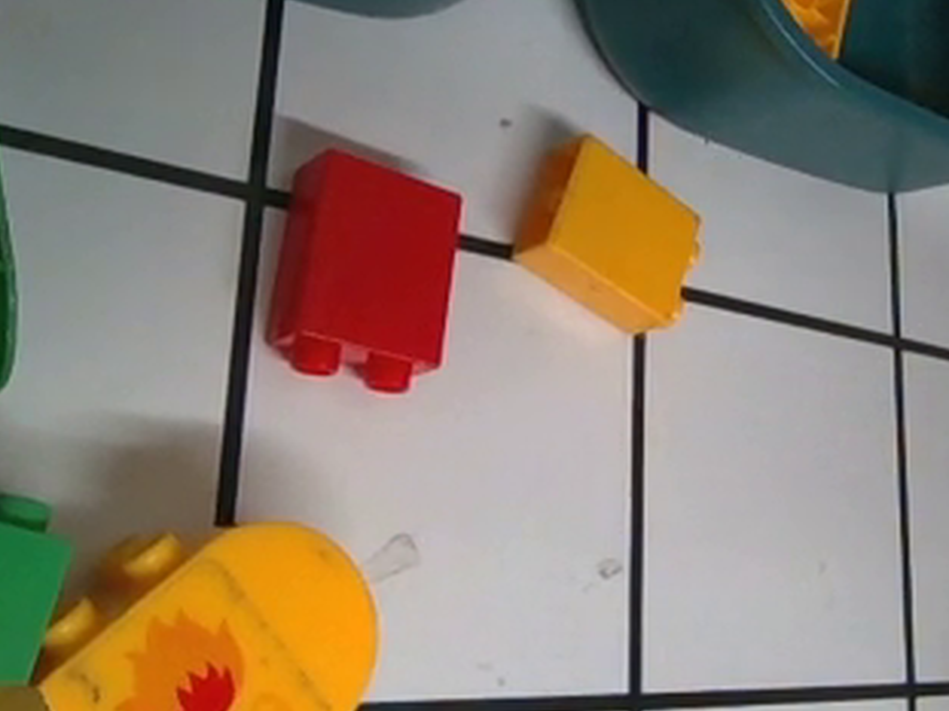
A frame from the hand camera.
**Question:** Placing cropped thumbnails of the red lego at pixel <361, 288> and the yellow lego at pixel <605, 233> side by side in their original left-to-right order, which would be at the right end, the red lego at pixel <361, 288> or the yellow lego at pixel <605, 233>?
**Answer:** the yellow lego

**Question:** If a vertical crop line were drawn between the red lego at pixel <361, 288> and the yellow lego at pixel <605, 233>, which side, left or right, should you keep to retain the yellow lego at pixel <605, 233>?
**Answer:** right

